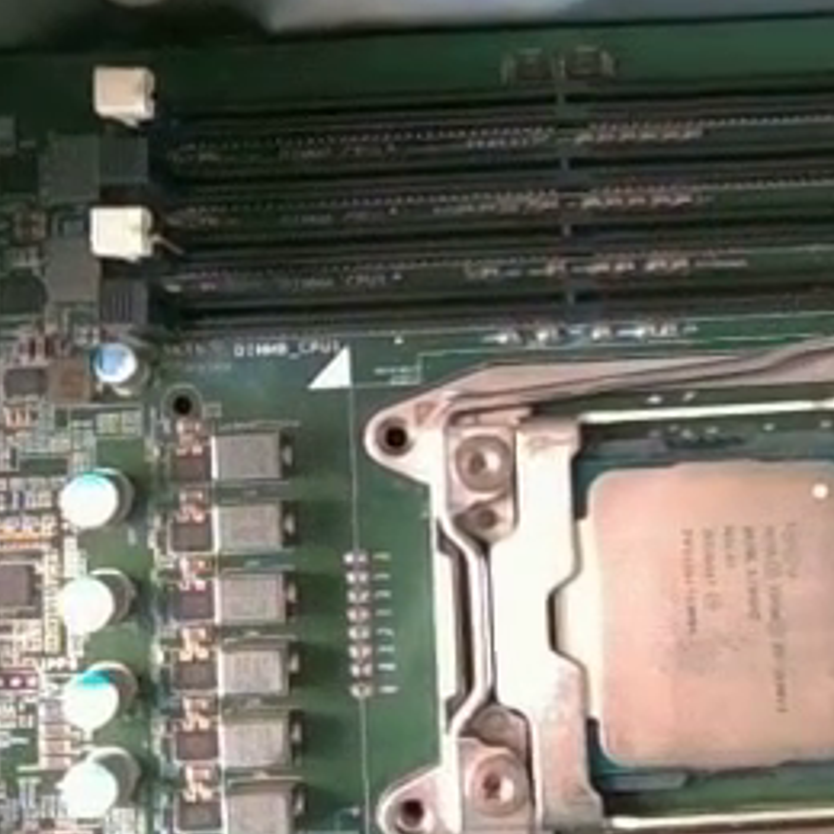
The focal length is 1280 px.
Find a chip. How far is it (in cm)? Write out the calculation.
Location: (710, 614)
Opposite edges: (702, 464), (724, 768)
Span in pixels = √((724 - 702)² + (768 - 464)²) = 305 px
Real span ≈ 4.3 cm
Distance = focal length × real span / span in pixels = 1280 × 4.3 / 305 = 18.0 cm
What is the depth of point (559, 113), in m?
0.193
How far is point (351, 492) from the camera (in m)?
0.190
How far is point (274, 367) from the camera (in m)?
0.192
